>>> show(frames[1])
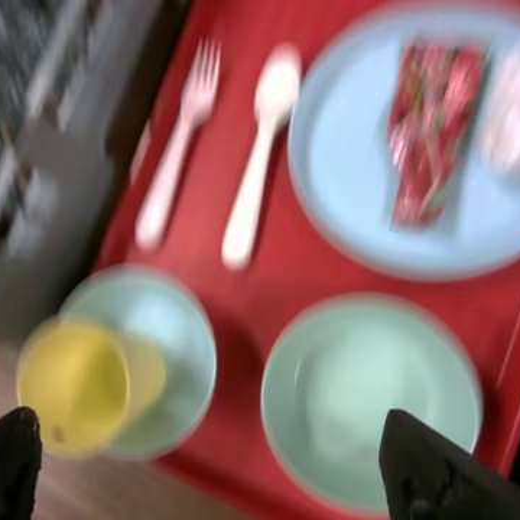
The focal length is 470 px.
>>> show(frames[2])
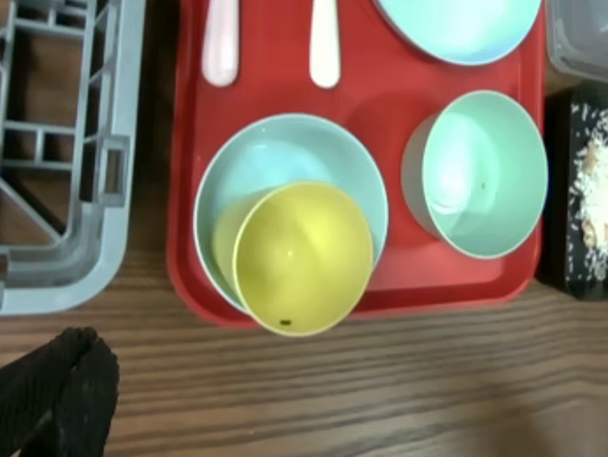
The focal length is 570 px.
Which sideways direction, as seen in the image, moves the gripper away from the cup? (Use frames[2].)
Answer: left
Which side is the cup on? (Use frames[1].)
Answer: left
